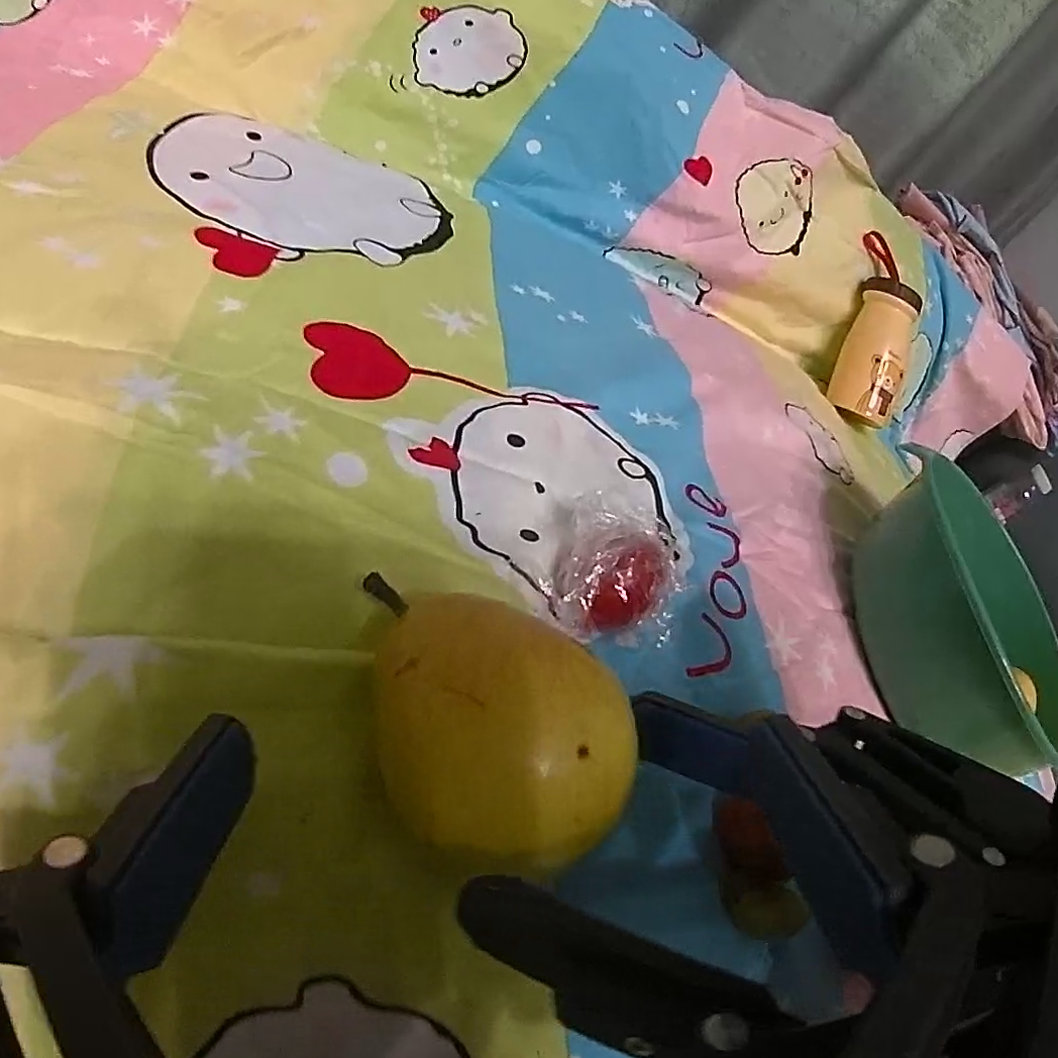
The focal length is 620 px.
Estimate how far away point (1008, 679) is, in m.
0.20
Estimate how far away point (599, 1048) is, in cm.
11.5
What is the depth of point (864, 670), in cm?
27.6
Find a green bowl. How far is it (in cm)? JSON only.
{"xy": [946, 596], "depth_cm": 23.3}
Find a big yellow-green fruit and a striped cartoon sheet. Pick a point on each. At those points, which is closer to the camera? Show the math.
Big yellow-green fruit: at (503, 728), depth ~ 10.7 cm
Striped cartoon sheet: at (138, 309), depth ~ 16.5 cm
Compare the depths: 10.7 < 16.5
Closer to the camera: big yellow-green fruit
